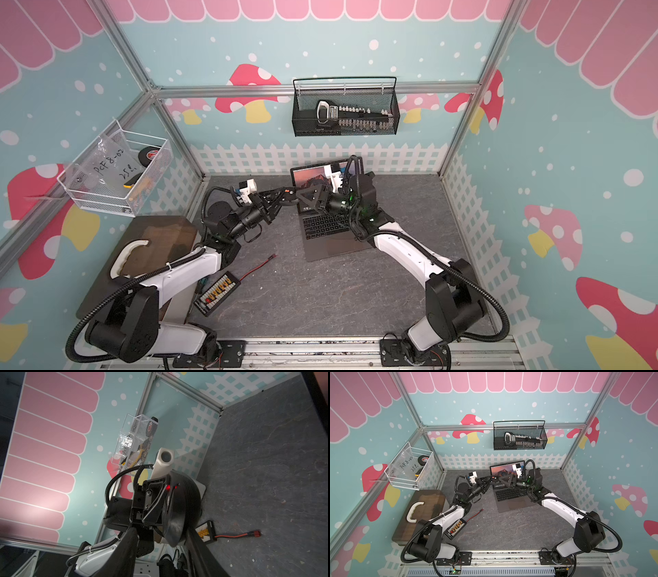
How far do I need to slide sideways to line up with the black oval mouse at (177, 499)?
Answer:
1.4 cm to the right.
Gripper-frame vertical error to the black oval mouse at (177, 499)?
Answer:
2.2 cm up.
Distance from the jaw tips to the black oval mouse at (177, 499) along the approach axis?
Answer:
Roughly 1.7 cm.
